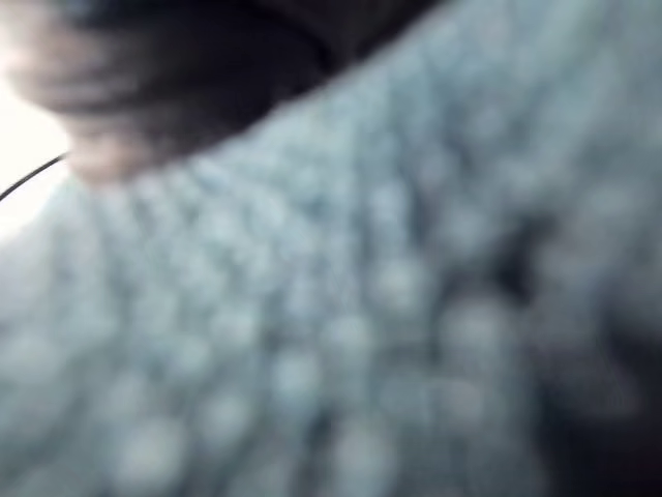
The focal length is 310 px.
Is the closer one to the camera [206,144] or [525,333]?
[525,333]

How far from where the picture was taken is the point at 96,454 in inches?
1.50

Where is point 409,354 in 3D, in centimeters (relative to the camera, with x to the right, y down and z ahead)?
(1.3, 1.4, 4.6)

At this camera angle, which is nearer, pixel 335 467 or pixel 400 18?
pixel 335 467

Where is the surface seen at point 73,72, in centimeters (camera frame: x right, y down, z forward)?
(-8.6, -6.5, 10.7)

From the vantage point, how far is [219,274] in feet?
0.157

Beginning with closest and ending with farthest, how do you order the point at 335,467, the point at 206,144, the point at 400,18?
the point at 335,467, the point at 400,18, the point at 206,144

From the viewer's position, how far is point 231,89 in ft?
0.286

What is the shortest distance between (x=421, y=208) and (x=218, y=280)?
0.032 meters

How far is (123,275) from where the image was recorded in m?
0.052

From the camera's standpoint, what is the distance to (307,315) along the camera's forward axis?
0.049 metres

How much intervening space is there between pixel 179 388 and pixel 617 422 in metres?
0.056

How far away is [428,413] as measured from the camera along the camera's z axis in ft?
0.112

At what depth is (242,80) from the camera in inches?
3.28

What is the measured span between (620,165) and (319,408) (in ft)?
0.162

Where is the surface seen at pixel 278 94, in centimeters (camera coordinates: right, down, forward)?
(-1.2, -4.7, 8.9)

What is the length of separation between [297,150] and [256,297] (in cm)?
2.7

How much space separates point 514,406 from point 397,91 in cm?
3.9

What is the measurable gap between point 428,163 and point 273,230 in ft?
0.076

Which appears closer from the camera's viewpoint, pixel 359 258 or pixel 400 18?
pixel 359 258

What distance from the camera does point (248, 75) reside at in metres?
0.082

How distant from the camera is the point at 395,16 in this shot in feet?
0.261

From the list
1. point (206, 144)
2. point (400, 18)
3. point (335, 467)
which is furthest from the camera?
point (206, 144)
